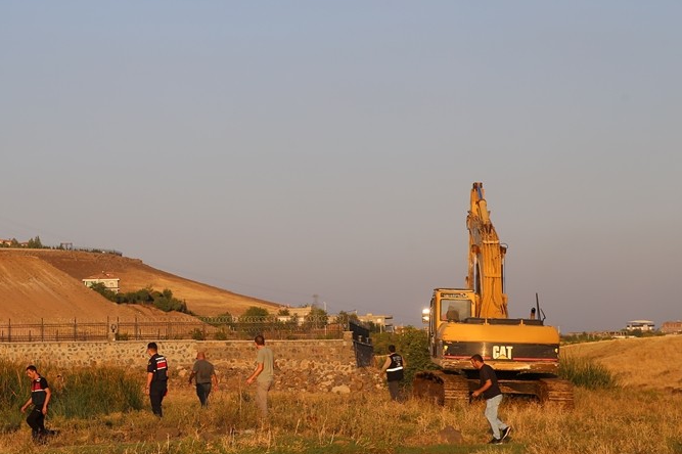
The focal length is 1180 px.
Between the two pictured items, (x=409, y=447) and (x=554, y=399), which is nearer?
(x=409, y=447)

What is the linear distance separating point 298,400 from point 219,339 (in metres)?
25.9

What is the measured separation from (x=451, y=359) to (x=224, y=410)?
6.03 meters

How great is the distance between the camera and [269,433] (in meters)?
20.5

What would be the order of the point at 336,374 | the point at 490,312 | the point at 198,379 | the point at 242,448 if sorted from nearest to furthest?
1. the point at 242,448
2. the point at 198,379
3. the point at 490,312
4. the point at 336,374

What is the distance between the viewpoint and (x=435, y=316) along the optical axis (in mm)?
31188

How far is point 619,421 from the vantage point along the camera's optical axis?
23.0m

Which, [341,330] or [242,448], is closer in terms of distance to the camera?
[242,448]

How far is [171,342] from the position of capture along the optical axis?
177ft

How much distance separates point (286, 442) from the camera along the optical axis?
20.0 metres

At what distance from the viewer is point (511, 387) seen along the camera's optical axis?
28.5 metres

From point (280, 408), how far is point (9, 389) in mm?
6209

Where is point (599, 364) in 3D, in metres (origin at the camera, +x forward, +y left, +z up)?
(46.44, -9.94, -5.31)

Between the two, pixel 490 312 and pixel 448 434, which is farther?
pixel 490 312

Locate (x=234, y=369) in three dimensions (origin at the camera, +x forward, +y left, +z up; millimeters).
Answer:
(51475, 4659, -6257)

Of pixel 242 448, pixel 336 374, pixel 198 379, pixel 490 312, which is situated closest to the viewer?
pixel 242 448

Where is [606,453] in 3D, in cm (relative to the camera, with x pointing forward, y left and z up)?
(1722, -379, -324)

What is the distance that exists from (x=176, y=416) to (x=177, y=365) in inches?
1135

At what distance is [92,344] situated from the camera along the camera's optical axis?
51578 millimetres

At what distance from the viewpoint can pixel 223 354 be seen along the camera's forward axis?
53.1 meters

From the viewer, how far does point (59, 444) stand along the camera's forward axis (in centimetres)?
2038

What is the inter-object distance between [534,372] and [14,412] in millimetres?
11936

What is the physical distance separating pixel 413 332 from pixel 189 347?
1041 cm
